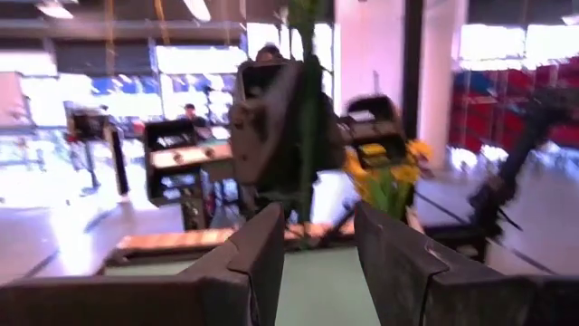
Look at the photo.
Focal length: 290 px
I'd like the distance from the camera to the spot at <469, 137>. ~14.9ft
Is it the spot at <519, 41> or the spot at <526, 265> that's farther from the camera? The spot at <519, 41>
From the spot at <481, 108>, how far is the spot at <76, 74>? ~19.4ft
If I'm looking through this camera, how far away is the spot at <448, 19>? ~14.5ft
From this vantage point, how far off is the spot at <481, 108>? ~14.4ft
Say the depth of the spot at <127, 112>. ~13.6ft
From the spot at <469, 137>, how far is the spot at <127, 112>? ~16.9ft
